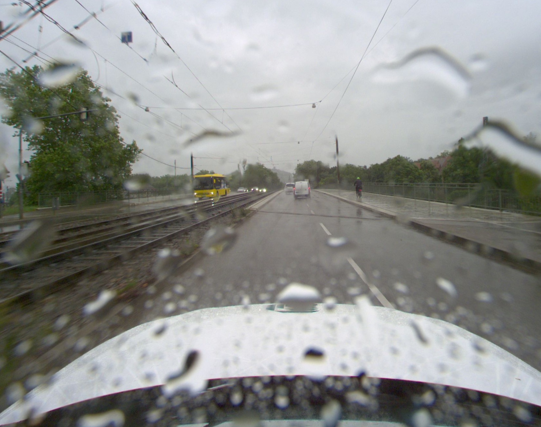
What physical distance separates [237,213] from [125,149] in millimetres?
26477

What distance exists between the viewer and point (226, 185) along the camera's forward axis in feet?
155

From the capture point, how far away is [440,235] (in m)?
9.09

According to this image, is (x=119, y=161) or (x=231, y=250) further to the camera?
(x=119, y=161)

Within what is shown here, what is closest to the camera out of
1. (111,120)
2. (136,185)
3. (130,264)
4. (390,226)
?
(130,264)

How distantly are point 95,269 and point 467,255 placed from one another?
7.40 m

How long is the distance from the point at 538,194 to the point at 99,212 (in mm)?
27338

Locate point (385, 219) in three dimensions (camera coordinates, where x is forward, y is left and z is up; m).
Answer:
(13.53, -5.01, -0.25)

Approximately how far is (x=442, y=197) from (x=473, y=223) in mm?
8913

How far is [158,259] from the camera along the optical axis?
6.64 m

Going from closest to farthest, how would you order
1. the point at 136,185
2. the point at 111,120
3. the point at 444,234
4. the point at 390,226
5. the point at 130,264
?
the point at 130,264
the point at 444,234
the point at 390,226
the point at 111,120
the point at 136,185

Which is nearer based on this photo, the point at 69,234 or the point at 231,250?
the point at 231,250

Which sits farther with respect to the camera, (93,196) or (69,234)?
(93,196)

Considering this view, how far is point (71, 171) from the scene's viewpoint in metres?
29.1

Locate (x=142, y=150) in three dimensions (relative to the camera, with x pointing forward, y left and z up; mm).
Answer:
(36278, 14570, 7258)

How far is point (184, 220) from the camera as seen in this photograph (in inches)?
577

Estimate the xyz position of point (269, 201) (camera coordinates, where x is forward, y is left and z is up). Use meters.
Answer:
(28.46, 0.05, 1.18)

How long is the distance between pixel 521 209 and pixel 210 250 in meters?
12.1

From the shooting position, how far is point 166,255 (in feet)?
23.5

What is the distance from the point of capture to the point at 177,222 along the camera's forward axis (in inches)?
548

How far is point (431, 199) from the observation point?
65.8 ft

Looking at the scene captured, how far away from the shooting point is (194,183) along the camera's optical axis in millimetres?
40323

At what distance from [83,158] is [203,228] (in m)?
23.0
